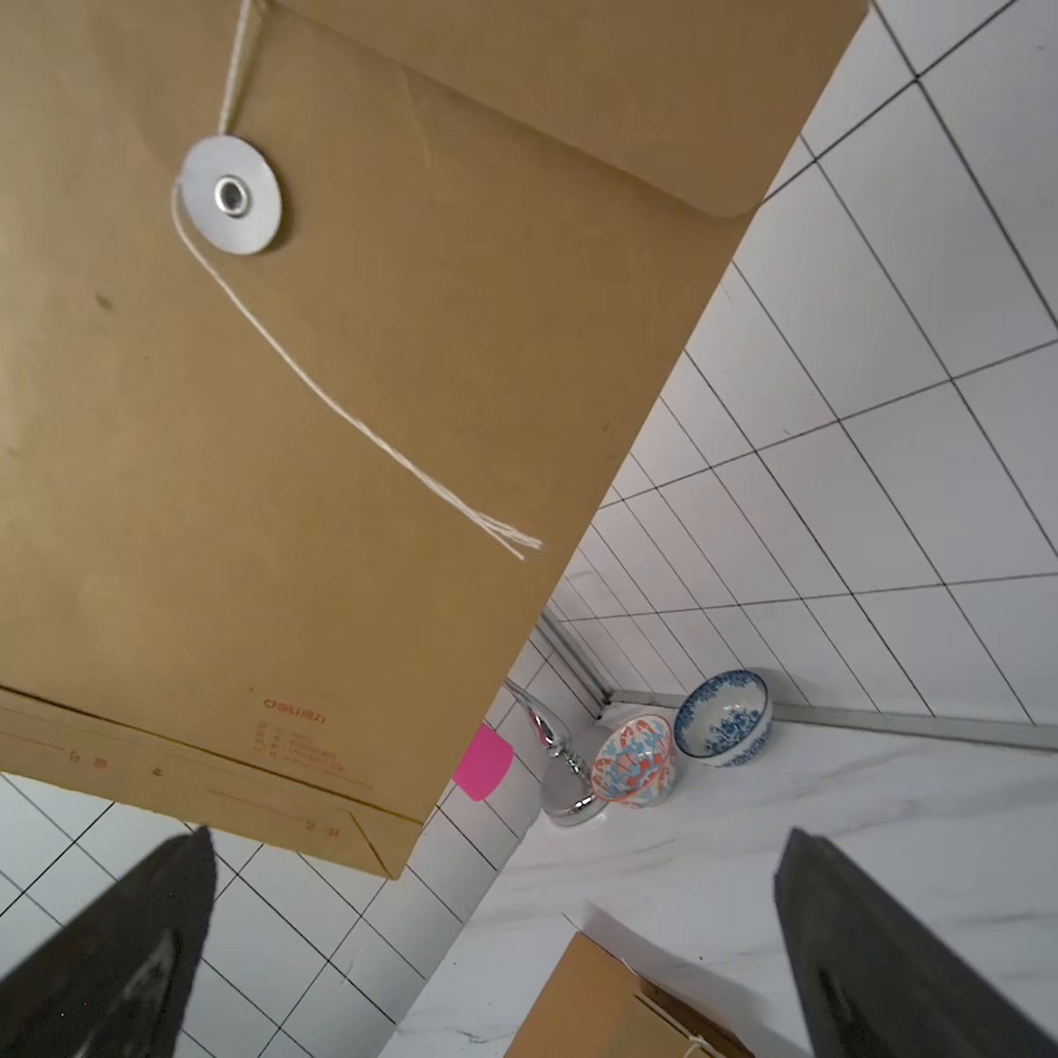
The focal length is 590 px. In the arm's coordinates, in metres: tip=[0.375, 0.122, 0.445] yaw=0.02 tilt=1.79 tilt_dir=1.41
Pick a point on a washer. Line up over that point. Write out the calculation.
Washer: pixel (232, 193)
Where the gripper would land: below the image
Offset right in the image ≈ 0.020 m
Offset up in the image ≈ 0.083 m
Image right, in the arm's axes = (cos(yaw), sin(yaw)) = (cos(0.02), sin(0.02)) = (1.000, 0.020)
Image up, in the arm's axes = (-sin(yaw), cos(yaw)) = (-0.020, 1.000)
Move = offset right · image right + offset up · image up = 0.020 · (1.000, 0.020) + 0.083 · (-0.020, 1.000) = (0.018, 0.083) m
Goal = tip + move = (0.375, 0.122) + (0.018, 0.083) = (0.393, 0.205) m
Distance to move = √(0.018² + 0.083²) = 0.085 m
Lined up to begin with (within 0.02 m)? 0.085 ≥ 0.02, so no
